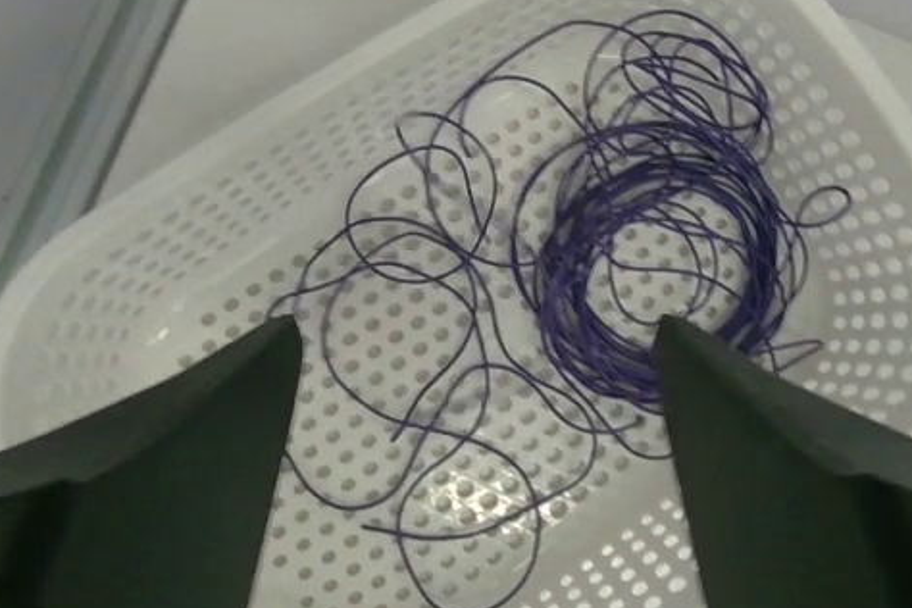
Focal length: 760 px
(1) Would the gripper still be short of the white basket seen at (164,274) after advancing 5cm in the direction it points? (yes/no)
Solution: Yes
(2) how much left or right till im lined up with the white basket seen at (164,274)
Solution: 5.2in to the left
